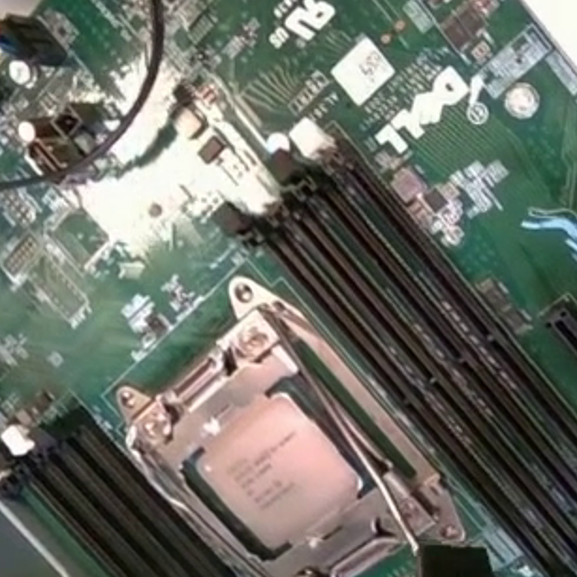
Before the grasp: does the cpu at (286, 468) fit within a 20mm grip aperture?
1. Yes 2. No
2
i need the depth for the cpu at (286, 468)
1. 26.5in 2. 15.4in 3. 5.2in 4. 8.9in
4
